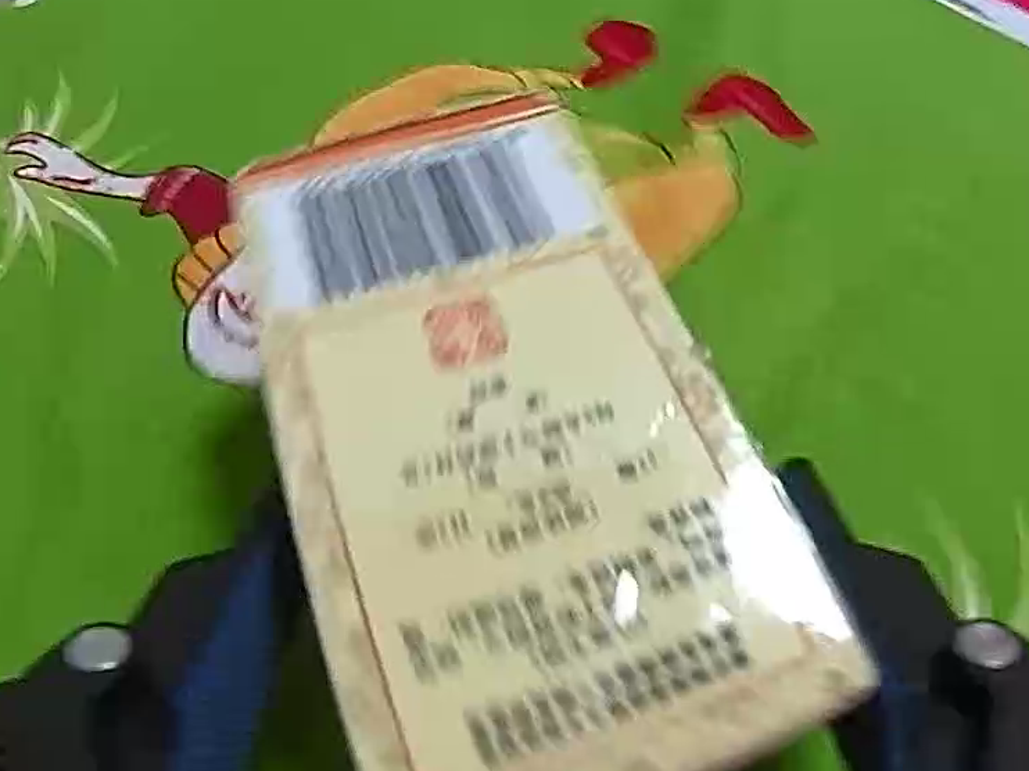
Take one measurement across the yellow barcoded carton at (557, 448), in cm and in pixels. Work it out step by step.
Physical span ≈ 5.1 cm
Edges: (297, 549), (721, 386)
Span in pixels = sqrt((721 - 297)^2 + (549 - 386)^2) = 454 px
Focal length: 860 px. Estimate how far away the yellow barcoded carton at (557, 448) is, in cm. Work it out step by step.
Distance from the camera = focal length * physical span / span in pixels = 860 * 5.1 / 454 = 9.7 cm
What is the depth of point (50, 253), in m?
0.182
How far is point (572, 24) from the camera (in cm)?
23.5
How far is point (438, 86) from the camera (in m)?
0.219
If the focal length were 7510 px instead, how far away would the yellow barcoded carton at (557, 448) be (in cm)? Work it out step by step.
Distance from the camera = focal length * physical span / span in pixels = 7510 * 5.1 / 454 = 84.4 cm
